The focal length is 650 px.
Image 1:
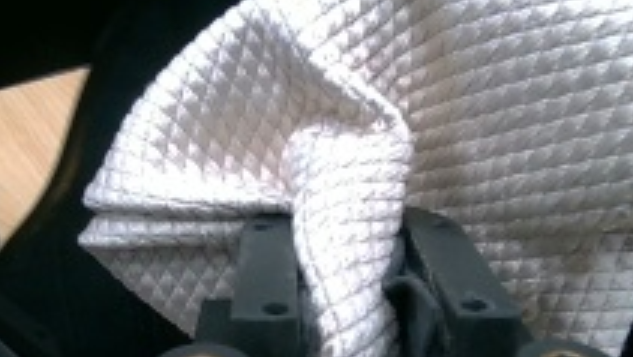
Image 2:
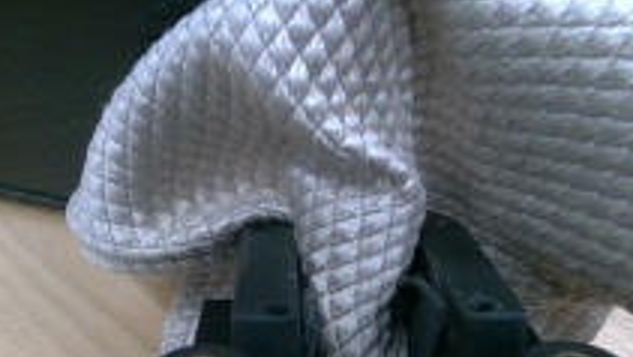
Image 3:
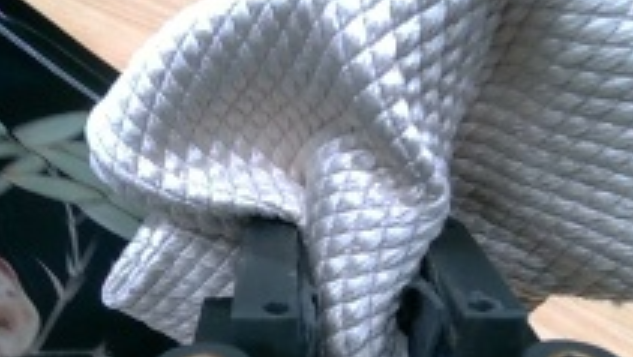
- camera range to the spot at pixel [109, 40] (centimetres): 56.6
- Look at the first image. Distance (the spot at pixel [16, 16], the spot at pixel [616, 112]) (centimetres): 130.4
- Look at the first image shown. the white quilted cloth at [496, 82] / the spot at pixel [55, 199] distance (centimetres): 11.0
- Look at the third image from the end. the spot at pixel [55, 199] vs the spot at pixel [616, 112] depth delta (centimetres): 6.9
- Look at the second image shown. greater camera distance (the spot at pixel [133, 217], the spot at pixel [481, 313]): spot at pixel [133, 217]
